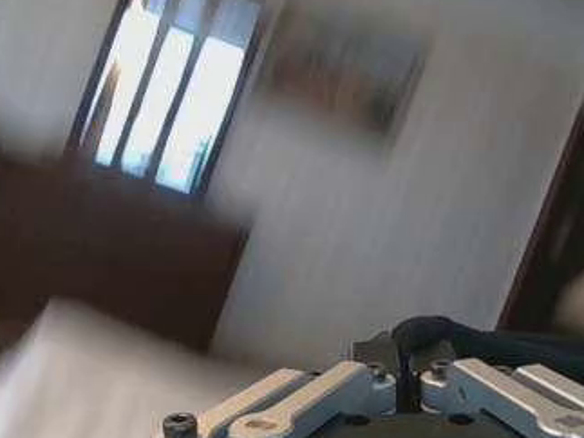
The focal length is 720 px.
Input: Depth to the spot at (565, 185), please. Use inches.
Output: Measured from the camera, the spot at (565, 185) is 141.9 in away.
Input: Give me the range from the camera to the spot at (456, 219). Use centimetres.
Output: In camera coordinates, the spot at (456, 219) has a depth of 371.7 cm.
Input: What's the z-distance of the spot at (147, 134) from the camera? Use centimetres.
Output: The camera sees the spot at (147, 134) at a depth of 340.9 cm.
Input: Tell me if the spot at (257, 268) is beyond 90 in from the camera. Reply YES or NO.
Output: YES.
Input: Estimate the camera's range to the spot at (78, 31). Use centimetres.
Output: The camera sees the spot at (78, 31) at a depth of 331.6 cm.
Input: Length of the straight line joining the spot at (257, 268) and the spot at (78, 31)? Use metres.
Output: The distance separating the spot at (257, 268) and the spot at (78, 31) is roughly 1.390 m.
